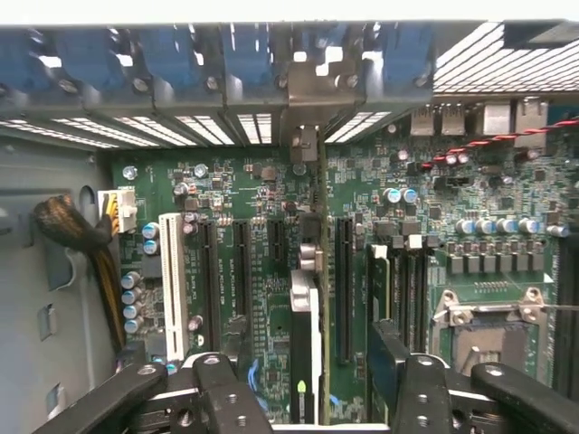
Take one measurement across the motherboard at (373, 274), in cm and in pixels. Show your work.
Real span ≈ 27.0 cm
Endpoints: (123, 294), (556, 261)
Span in the image = √((556 − 123)² + (294 − 261)²) = 434 px
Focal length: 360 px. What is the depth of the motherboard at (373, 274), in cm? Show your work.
Distance from the camera = focal length × real span / span in the image = 360 × 27.0 / 434 = 22.4 cm
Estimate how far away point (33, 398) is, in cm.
14.8
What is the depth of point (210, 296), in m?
0.216
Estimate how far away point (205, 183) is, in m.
0.212
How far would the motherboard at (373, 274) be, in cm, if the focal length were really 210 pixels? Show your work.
Distance from the camera = focal length × real span / span in the image = 210 × 27.0 / 434 = 13.1 cm
